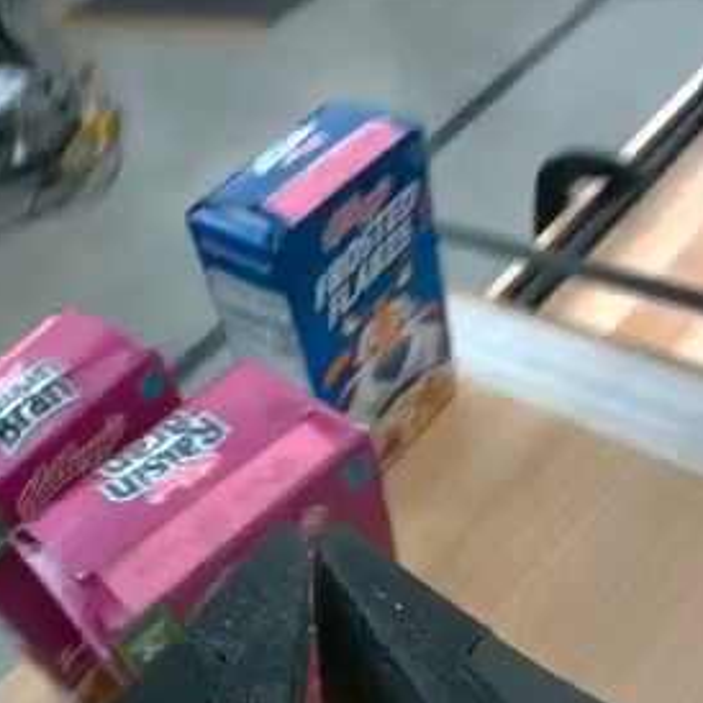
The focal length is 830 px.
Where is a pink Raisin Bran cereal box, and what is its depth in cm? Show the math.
Position in the image: (252, 463)
Opposite edges: (81, 627), (358, 428)
Span in the image = sqrt((358 - 81)^2 + (627 - 428)^2) = 341 px
Actual span ≈ 7.0 cm
Depth = focal length * actual span / span in the image = 830 * 7.0 / 341 = 17.0 cm
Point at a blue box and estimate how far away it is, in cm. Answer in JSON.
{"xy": [314, 232], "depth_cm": 24.7}
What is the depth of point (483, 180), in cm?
222.2
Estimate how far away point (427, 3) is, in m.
3.103
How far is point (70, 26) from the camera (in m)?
4.030
